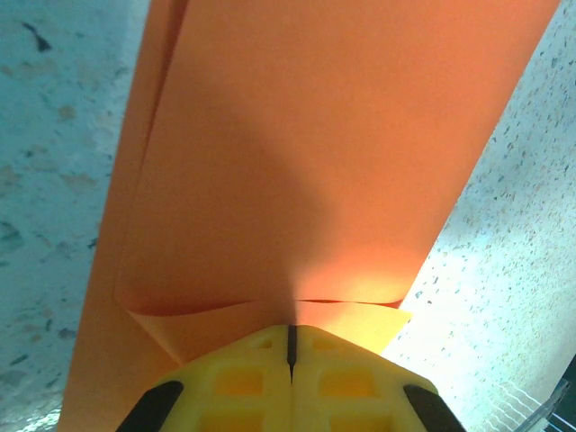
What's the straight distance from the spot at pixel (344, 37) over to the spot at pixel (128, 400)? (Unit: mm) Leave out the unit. 86
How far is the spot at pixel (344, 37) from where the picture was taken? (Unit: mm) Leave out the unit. 68
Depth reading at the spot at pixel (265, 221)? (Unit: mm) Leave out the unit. 75
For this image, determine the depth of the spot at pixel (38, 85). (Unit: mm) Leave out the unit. 45
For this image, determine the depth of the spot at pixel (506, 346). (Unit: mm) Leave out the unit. 237
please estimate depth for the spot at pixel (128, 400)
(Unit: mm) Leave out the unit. 73
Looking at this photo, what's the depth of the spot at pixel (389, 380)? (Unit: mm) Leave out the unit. 64
